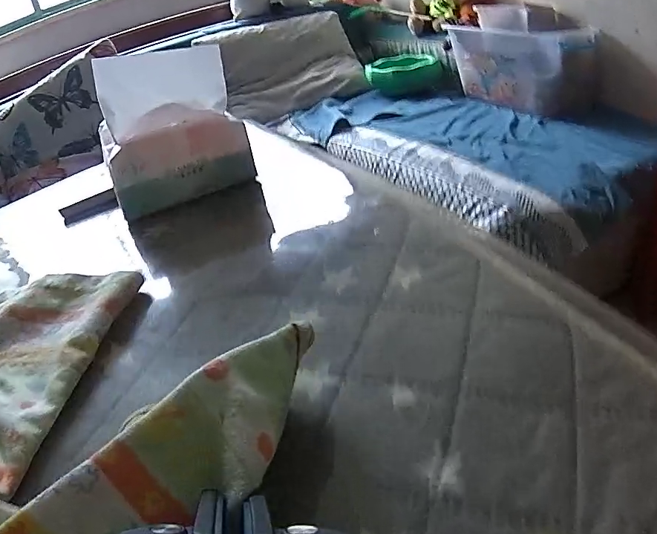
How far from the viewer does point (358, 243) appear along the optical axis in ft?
1.105

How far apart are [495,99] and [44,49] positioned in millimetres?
2064

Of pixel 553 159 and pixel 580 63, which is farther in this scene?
pixel 580 63

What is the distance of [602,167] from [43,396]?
3.910 feet

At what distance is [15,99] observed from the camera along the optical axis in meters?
1.866

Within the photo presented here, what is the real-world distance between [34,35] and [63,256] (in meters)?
2.491

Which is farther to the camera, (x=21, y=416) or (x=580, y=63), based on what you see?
(x=580, y=63)

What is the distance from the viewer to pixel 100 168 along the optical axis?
629 millimetres

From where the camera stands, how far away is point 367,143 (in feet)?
4.831

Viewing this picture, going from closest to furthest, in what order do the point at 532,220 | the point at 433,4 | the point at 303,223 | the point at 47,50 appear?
the point at 303,223 → the point at 532,220 → the point at 433,4 → the point at 47,50

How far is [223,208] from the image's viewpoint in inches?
16.79

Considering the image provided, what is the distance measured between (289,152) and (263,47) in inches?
64.93

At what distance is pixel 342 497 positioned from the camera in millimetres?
180

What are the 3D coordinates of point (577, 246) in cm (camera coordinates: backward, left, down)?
(-103.8, -50.5, -6.0)

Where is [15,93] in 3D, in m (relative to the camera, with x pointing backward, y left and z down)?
(-2.012, 1.276, -0.806)

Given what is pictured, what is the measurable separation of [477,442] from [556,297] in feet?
0.339

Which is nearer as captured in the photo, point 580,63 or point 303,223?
point 303,223

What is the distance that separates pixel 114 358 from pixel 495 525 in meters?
0.208

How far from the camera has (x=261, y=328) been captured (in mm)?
276

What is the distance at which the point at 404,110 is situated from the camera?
1665 millimetres

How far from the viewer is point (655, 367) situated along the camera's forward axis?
20.9 cm

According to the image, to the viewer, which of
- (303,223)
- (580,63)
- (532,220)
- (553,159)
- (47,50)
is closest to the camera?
(303,223)

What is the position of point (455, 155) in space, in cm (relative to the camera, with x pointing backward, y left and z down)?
(-128.2, -30.6, -27.0)
